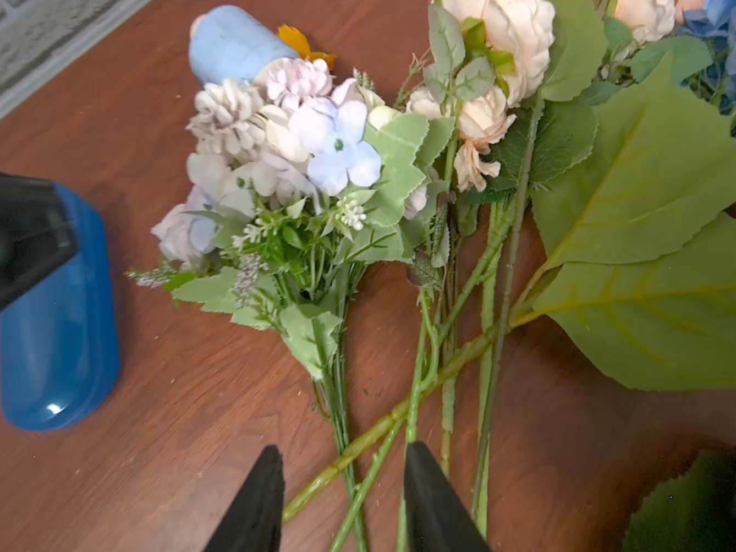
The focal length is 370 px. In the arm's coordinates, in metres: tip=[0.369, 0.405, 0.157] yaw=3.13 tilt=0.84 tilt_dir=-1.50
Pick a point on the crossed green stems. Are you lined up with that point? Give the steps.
Crossed green stems: at (367, 480)
Going straight down, the gripper lands at: (359, 429)
Error right in the picture ~ 0.004 m
Error up in the picture ~ -0.024 m
Picture right, in the arm's axes = (cos(yaw), sin(yaw)) = (cos(3.13), sin(3.13)) = (-1.000, 0.012)
Picture up, in the arm's axes = (-sin(yaw), cos(yaw)) = (-0.012, -1.000)
Move = error right * picture right + error up * picture up = 0.004 * (-1.000, 0.012) + (-0.024) * (-0.012, -1.000) = (-0.004, 0.024) m
Goal = tip + move = (0.369, 0.405) + (-0.004, 0.024) = (0.365, 0.429) m
Distance to move = sqrt((-0.004)**2 + 0.024**2) = 0.024 m
Lined up (within 0.02 m)? 0.024 >= 0.02, so no
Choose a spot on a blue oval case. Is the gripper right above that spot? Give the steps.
Blue oval case: at (59, 320)
Going straight down, the gripper lands at: (359, 429)
Error right in the picture ~ -0.183 m
Error up in the picture ~ 0.060 m
Picture right, in the arm's axes = (cos(yaw), sin(yaw)) = (cos(3.13), sin(3.13)) = (-1.000, 0.012)
Picture up, in the arm's axes = (-sin(yaw), cos(yaw)) = (-0.012, -1.000)
Move = error right * picture right + error up * picture up = -0.183 * (-1.000, 0.012) + 0.060 * (-0.012, -1.000) = (0.182, -0.062) m
Goal = tip + move = (0.369, 0.405) + (0.182, -0.062) = (0.551, 0.343) m
Distance to move = sqrt(0.182**2 + (-0.062)**2) = 0.192 m
Lined up (within 0.02 m)? 0.192 >= 0.02, so no
